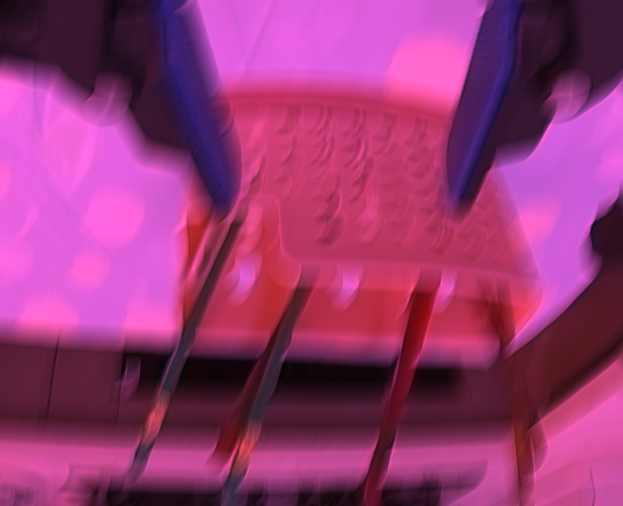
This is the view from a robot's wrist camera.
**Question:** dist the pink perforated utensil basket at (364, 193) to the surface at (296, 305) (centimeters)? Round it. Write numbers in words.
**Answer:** Seven centimetres.

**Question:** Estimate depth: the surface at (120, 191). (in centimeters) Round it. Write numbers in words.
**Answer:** Thirty-eight centimetres.

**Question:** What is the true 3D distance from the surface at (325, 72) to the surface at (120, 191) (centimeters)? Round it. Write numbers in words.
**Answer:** Eighteen centimetres.

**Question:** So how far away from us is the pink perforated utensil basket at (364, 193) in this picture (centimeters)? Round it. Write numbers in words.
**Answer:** Twenty-eight centimetres.

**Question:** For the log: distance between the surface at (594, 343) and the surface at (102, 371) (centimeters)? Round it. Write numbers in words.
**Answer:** Seventy-seven centimetres.

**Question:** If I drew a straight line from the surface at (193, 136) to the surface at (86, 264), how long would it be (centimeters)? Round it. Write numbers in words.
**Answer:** Forty centimetres.

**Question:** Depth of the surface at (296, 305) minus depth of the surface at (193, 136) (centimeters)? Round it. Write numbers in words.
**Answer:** Eighteen centimetres.

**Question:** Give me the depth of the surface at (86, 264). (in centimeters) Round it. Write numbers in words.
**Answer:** Forty-five centimetres.

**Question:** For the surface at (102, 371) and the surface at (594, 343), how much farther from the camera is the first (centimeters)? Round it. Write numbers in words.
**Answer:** Fourteen centimetres.

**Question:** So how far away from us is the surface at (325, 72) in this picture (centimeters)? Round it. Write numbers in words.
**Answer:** Thirty-two centimetres.

